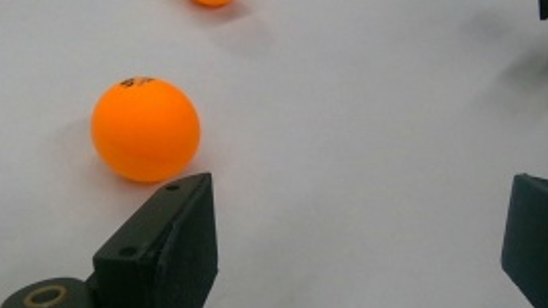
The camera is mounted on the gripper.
- To pick up the orange ball seen at <146, 123>, how wide is it across? Roughly is fine.
- 4 centimetres
